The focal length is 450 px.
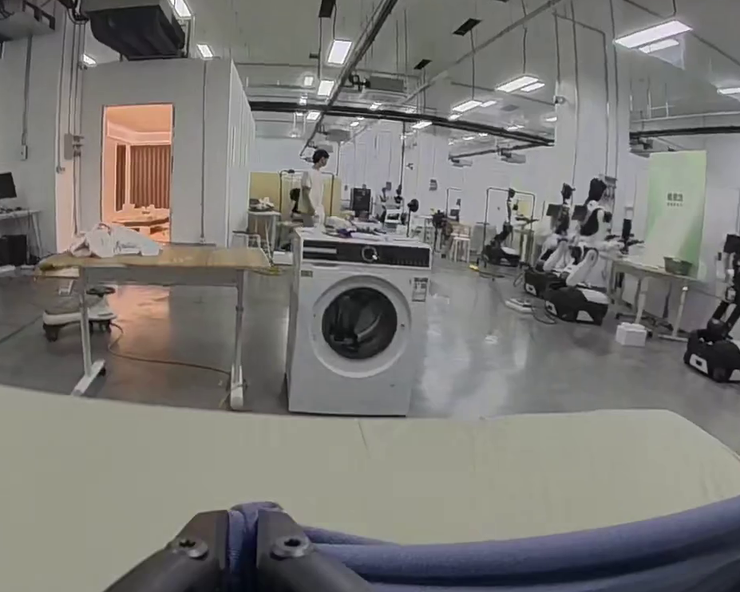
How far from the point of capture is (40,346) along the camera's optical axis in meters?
2.356

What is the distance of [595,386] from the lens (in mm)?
3021

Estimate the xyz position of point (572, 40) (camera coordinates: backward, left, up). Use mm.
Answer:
(-6308, -3528, 4028)

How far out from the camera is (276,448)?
2.595 feet

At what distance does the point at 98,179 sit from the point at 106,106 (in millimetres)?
1175

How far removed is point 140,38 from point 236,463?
616.2 centimetres

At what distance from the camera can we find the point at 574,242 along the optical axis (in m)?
5.015

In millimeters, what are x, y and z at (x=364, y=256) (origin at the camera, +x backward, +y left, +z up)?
(-1980, 21, 171)

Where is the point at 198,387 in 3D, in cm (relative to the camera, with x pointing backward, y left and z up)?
(-221.8, 88.8, -48.5)

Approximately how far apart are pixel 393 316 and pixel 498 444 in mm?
1224

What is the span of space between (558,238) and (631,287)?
144.3 cm

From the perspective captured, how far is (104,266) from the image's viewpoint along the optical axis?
1.651 metres

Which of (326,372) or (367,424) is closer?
(367,424)

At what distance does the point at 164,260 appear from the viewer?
1.755m

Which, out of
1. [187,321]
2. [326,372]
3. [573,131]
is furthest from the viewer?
[573,131]

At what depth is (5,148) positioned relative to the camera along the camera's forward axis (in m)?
4.695

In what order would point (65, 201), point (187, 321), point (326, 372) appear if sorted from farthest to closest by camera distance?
point (65, 201)
point (187, 321)
point (326, 372)

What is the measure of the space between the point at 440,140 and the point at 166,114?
15.767 ft

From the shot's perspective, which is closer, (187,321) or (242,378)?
(242,378)

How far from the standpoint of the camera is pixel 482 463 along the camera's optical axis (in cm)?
83.8

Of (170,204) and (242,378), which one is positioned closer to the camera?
(242,378)

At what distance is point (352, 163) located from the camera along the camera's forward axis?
7.953m

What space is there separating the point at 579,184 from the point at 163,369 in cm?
660.8
